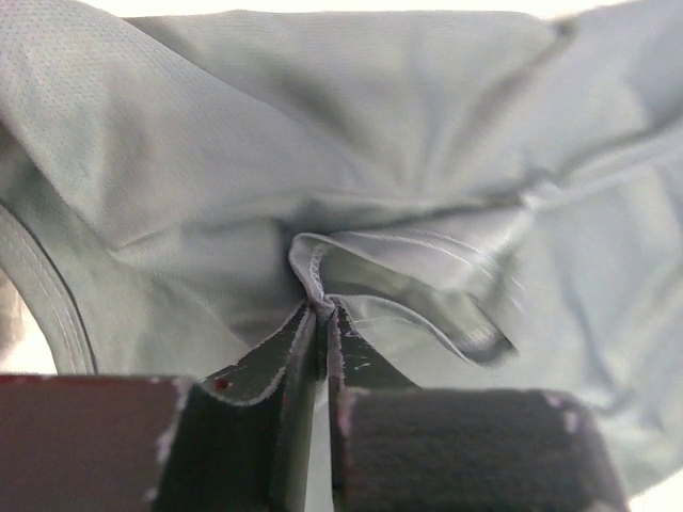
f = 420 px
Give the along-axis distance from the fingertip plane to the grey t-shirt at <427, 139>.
Approx. 0.063 metres.
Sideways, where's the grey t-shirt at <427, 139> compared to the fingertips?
Right 0.040 metres.
